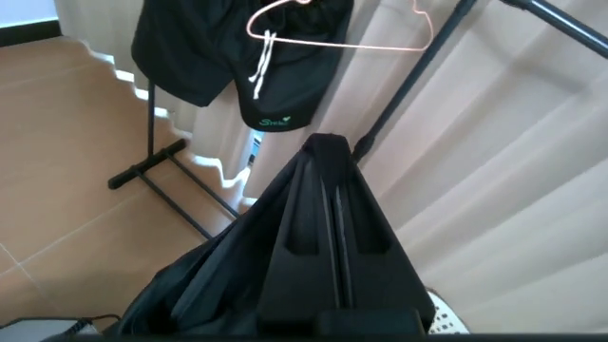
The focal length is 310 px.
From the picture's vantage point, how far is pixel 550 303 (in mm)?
878

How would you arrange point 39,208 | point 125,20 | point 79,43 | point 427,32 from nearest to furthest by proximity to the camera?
point 427,32
point 39,208
point 125,20
point 79,43

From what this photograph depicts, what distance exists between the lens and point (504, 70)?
70.5 centimetres

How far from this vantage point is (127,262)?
44.50 inches

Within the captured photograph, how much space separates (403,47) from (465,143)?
0.296 metres

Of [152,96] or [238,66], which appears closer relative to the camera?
[238,66]

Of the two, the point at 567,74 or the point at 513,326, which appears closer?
the point at 567,74

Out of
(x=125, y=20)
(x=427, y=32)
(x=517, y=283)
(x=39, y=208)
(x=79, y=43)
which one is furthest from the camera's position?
(x=79, y=43)

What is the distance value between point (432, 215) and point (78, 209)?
128.4 cm

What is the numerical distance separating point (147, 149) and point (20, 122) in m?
0.543

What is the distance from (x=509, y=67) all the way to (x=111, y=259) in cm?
136.1

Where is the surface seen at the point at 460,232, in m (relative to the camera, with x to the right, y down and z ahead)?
(0.476, 0.188, 0.928)

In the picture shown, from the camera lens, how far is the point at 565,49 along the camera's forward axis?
1.971ft

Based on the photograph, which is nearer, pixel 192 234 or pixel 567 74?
pixel 567 74

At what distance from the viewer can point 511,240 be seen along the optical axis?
2.776 feet

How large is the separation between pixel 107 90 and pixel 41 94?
27.1 centimetres

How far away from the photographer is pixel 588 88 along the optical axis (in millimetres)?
594

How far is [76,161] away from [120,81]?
22.62 inches

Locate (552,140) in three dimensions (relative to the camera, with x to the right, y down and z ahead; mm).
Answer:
(550, -65, 674)

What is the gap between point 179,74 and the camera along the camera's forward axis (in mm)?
767

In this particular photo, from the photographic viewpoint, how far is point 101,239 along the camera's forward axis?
3.756ft

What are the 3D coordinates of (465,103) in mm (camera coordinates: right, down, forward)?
(420, -173, 795)

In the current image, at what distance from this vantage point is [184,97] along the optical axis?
818 mm
